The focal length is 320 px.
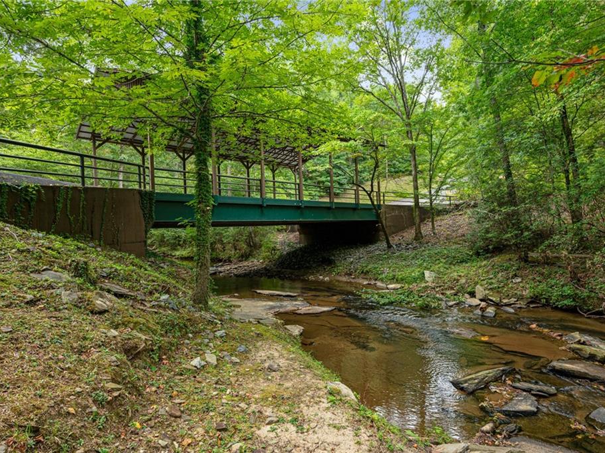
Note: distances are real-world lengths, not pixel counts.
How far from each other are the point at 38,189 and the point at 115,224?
1.82m

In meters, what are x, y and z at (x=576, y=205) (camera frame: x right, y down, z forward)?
(7.37, -0.57, 8.62)

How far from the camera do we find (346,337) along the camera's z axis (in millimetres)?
7104

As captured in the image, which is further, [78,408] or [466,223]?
[466,223]

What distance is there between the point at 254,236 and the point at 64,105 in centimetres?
1754

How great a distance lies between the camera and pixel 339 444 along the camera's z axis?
280 cm

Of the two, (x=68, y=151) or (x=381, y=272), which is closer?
(x=68, y=151)

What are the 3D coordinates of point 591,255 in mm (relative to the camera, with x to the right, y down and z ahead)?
(7778, 773, 8640)

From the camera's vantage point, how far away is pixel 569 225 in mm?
8883

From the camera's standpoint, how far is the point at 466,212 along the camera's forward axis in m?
12.5

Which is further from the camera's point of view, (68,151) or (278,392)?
(68,151)

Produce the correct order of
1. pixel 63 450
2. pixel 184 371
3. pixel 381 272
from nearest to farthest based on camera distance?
pixel 63 450
pixel 184 371
pixel 381 272

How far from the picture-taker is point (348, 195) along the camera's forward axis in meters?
29.1

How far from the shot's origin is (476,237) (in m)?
12.4

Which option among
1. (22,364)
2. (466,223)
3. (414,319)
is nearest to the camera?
(22,364)

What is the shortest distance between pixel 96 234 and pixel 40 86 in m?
3.89

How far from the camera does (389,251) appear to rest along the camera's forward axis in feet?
53.5

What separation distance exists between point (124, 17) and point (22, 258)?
139 inches

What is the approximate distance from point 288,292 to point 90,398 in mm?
10359

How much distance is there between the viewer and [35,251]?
475 centimetres

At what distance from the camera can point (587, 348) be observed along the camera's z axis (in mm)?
5887

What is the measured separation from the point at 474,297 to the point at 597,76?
21.0ft

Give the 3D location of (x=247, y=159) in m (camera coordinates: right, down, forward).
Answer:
(-2.65, -3.23, 15.07)
